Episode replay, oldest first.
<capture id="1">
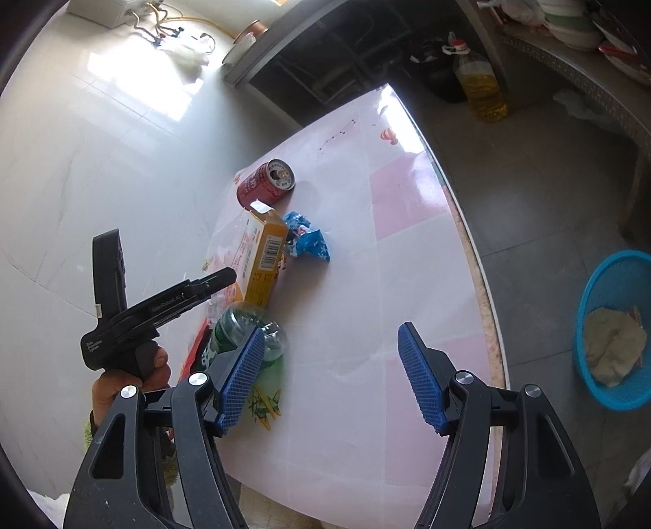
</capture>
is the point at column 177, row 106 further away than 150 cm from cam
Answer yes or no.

no

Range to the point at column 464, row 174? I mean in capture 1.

approximately 71.4 cm

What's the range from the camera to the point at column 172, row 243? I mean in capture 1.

approximately 56.4 cm

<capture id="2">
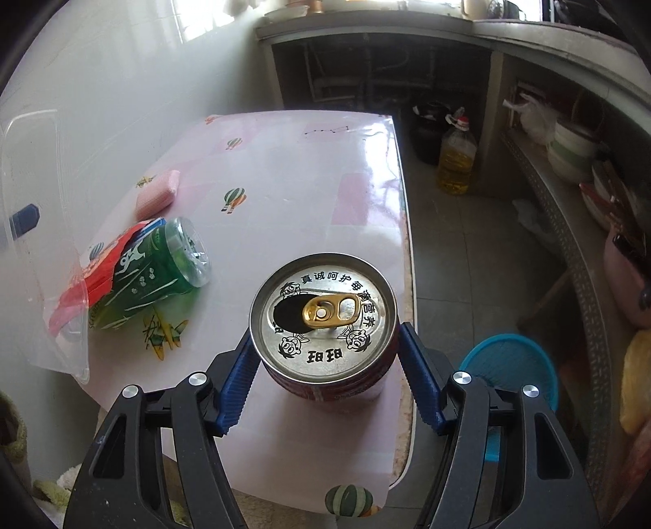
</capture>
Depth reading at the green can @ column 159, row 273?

approximately 16.9 cm

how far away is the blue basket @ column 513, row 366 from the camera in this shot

approximately 42.4 cm

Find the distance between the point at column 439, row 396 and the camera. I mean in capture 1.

approximately 7.0 cm

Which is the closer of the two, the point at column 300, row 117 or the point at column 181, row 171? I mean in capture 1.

the point at column 181, row 171

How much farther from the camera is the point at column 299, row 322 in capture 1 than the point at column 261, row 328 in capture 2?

15.1 cm

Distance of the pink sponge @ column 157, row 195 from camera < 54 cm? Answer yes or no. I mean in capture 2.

yes

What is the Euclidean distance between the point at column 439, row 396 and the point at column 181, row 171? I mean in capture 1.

approximately 81.7 cm

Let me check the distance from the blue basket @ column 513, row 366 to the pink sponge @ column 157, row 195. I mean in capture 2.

approximately 76.1 cm

